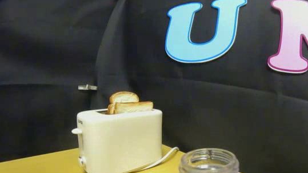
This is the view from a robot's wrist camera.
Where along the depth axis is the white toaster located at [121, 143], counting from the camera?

roughly 402 mm

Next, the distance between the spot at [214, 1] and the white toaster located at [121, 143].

roughly 623 mm

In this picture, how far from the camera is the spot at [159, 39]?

roughly 793 mm

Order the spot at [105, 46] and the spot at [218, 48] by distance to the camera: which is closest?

the spot at [218, 48]

